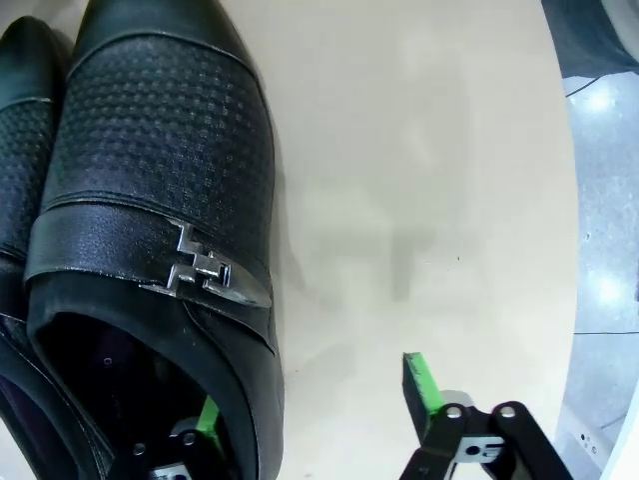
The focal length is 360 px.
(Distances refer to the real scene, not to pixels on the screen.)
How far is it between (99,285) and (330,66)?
0.135m

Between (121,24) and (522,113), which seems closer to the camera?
(121,24)

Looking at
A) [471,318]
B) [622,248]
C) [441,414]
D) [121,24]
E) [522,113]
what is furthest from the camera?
[622,248]

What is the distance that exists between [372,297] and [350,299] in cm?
1.1

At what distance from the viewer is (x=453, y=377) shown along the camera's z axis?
18.8 cm

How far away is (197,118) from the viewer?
0.116 meters

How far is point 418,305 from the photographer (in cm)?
17.9

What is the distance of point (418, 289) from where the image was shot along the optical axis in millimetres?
178

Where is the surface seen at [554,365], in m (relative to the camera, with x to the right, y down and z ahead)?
(0.147, 0.073, 0.186)

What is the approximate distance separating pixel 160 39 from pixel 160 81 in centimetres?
2.1

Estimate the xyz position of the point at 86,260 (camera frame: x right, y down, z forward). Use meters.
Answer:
(-0.062, 0.003, 0.083)

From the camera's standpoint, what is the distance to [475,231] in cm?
17.0

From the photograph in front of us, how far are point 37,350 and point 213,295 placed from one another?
0.210 feet

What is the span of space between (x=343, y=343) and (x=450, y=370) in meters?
0.064

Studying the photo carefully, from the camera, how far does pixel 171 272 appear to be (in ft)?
0.308

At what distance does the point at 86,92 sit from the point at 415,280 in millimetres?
171

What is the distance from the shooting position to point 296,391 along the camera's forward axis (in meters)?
0.193

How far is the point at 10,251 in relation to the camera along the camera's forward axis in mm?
105

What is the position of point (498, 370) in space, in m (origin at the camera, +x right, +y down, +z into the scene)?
(0.105, 0.071, 0.187)

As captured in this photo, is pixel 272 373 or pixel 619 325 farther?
pixel 619 325

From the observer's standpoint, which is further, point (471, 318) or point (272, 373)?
point (471, 318)

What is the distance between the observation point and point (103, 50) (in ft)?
0.374

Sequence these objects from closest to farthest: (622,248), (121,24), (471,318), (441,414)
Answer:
(441,414) → (121,24) → (471,318) → (622,248)
